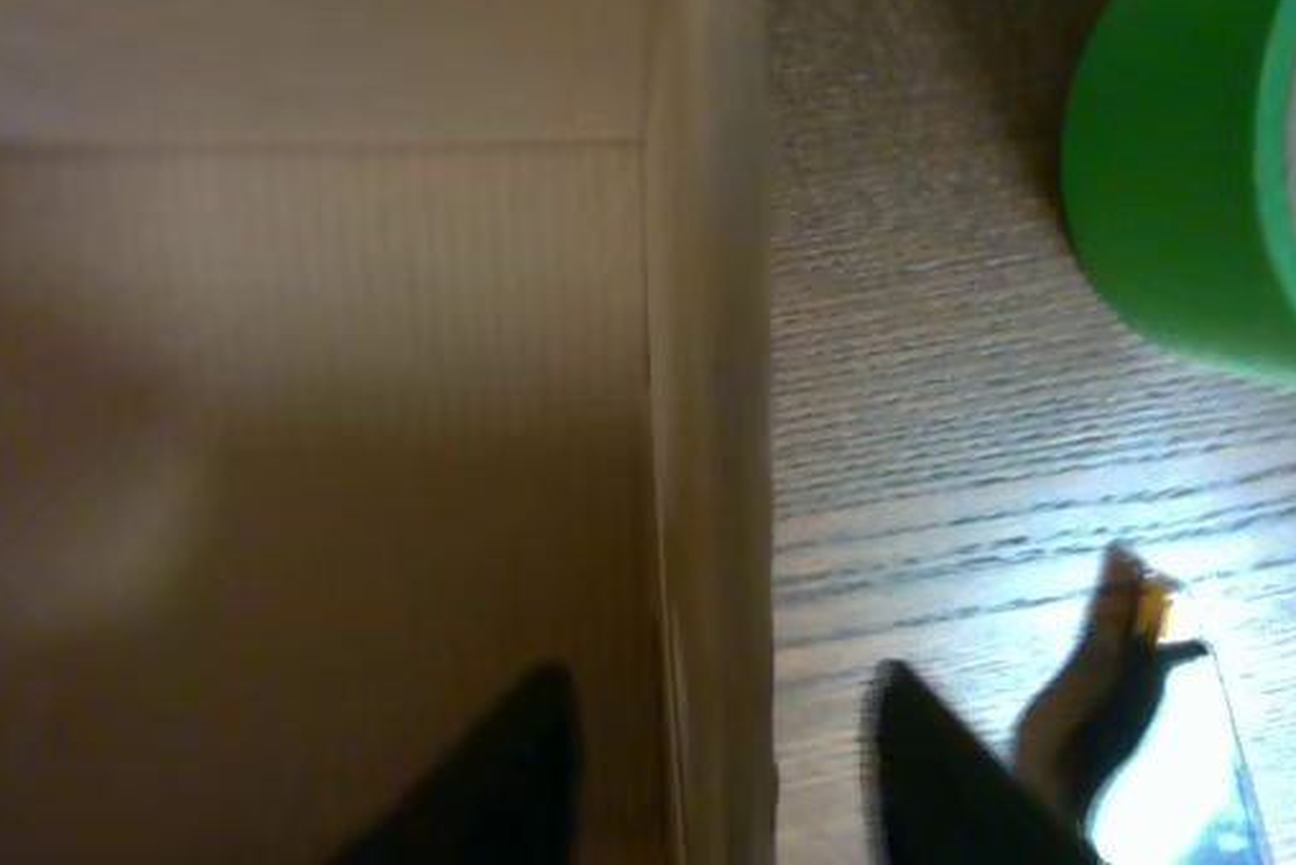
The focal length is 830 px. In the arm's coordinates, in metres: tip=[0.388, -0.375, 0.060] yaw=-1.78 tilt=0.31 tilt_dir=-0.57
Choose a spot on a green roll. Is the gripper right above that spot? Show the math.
Green roll: pixel (1207, 261)
Where the gripper would land: (692, 531)
Error right in the picture ≈ 0.073 m
Error up in the picture ≈ 0.051 m
Picture right, in the arm's axes = (cos(yaw), sin(yaw)) = (cos(-1.78), sin(-1.78)) = (-0.208, -0.978)
Picture up, in the arm's axes = (-sin(yaw), cos(yaw)) = (0.978, -0.208)
Move = error right · picture right + error up · picture up = 0.073 · (-0.208, -0.978) + 0.051 · (0.978, -0.208) = (0.035, -0.082) m
New position = tip + move = (0.388, -0.375) + (0.035, -0.082) = (0.423, -0.457) m
Length of the move = √(0.035² + (-0.082)²) = 0.089 m
Lined up (within 0.02 m)? 0.089 ≥ 0.02, so no
